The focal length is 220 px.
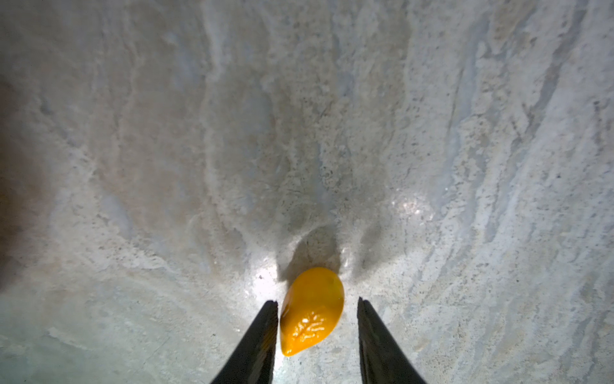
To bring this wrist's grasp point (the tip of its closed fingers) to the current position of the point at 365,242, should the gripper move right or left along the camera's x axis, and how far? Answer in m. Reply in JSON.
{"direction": "right", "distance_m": 0.023}

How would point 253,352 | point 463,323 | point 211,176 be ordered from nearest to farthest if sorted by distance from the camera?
point 253,352, point 211,176, point 463,323

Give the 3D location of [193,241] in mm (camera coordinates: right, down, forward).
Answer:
(-55, 22, 96)

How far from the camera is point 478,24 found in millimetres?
68

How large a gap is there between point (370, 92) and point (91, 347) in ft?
0.620

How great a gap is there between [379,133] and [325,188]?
28 millimetres

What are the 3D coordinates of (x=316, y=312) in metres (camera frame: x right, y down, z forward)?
(0.000, 0.046, 0.085)

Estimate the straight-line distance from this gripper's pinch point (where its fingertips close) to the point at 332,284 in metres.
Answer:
0.015

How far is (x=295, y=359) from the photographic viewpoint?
125 mm

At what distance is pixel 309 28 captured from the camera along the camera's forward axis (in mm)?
68

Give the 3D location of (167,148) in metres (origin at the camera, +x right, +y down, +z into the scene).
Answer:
(-0.056, -0.015, 0.082)

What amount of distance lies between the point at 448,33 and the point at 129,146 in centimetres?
11.8

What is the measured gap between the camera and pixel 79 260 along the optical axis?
0.327 feet

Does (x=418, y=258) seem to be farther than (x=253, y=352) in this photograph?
Yes

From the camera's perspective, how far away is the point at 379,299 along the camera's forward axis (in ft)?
0.357

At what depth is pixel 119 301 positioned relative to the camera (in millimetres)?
109

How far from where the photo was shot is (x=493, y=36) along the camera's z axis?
0.070 meters

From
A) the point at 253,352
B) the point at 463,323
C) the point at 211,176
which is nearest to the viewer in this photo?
the point at 253,352

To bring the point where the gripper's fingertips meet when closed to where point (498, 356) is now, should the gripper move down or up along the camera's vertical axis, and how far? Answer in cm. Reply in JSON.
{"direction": "down", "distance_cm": 4.1}

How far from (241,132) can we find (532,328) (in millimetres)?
175

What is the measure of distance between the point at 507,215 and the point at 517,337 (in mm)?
78

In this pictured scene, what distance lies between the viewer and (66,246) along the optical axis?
0.318 ft

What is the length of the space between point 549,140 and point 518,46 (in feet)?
0.118

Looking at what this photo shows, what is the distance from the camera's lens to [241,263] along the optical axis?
101 mm

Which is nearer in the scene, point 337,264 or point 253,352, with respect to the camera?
point 253,352

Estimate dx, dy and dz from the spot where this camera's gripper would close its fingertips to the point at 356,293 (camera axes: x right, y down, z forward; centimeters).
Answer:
(2.1, -0.2, 1.3)

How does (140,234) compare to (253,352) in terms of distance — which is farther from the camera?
(140,234)
